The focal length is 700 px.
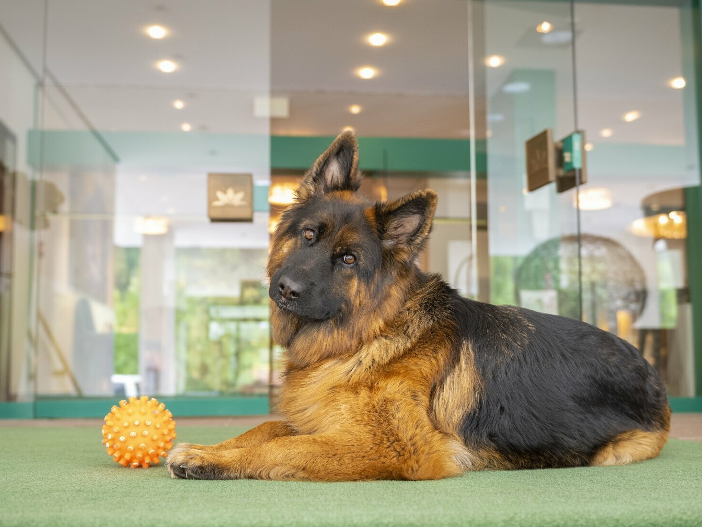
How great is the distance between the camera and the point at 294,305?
7.32ft

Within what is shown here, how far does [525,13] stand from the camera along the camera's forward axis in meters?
5.78

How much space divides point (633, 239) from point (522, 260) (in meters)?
2.08

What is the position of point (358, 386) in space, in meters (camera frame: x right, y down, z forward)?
(0.02, 0.39, 2.20)

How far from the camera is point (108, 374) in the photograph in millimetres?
6349

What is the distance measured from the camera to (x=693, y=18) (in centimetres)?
646

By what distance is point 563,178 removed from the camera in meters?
5.21

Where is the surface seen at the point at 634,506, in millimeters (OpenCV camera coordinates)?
(629, 540, 1569)

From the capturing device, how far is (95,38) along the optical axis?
21.0 feet

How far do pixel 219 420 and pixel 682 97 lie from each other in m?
5.13

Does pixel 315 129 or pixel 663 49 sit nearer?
pixel 663 49

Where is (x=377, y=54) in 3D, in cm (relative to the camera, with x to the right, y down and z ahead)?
(32, -252, 843)

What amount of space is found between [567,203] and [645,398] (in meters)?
3.02

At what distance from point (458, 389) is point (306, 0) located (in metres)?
5.54

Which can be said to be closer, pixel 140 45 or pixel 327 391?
pixel 327 391

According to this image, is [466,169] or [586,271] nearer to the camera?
[586,271]

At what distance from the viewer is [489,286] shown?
616 cm

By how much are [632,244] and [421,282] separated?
542cm

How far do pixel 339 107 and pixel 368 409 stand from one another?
732 centimetres

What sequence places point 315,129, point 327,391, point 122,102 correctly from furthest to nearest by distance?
point 315,129, point 122,102, point 327,391

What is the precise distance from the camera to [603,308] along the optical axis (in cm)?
709

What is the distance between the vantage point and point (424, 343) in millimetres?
2317

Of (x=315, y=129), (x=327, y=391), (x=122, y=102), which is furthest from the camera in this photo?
(x=315, y=129)
